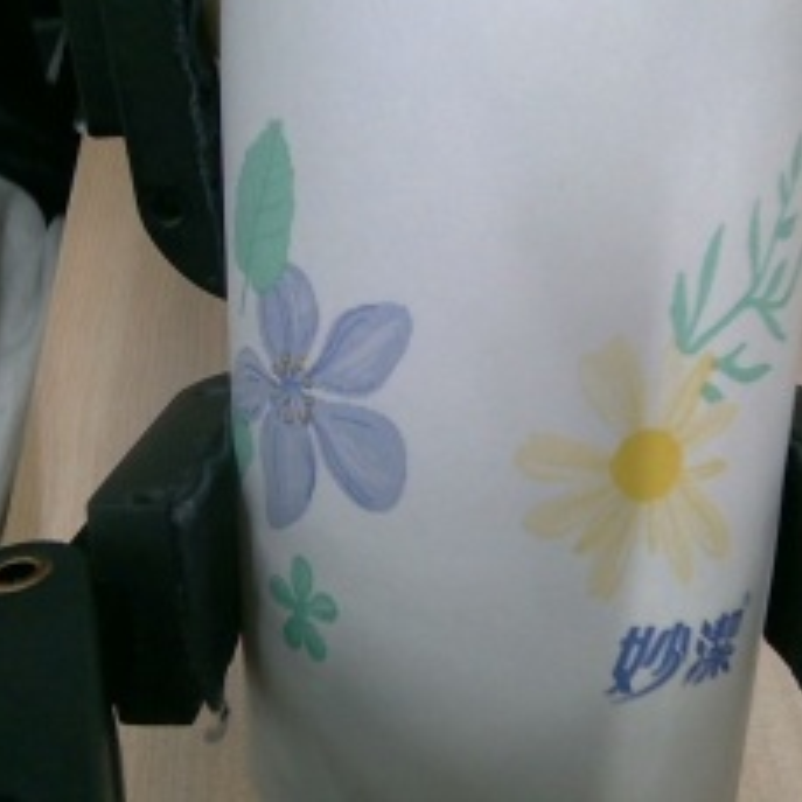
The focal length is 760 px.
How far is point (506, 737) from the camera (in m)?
0.064
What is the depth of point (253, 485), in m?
0.071
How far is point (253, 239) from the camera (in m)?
0.063
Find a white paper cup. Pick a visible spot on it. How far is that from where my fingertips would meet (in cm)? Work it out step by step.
Where the fingertips would meet: pixel (485, 439), depth: about 11.2 cm
White paper cup: pixel (527, 383), depth: about 5.7 cm
Ahead = object depth - fingertip depth = 5.7 - 11.2 = -5.5 cm
Right of the fingertips: about -0.1 cm
Down from the fingertips: about -0.8 cm
Straight-line distance = sqrt(ahead^2 + right^2 + down^2) = sqrt((-5.5)^2 + (-0.1)^2 + (-0.8)^2) = 5.6 cm
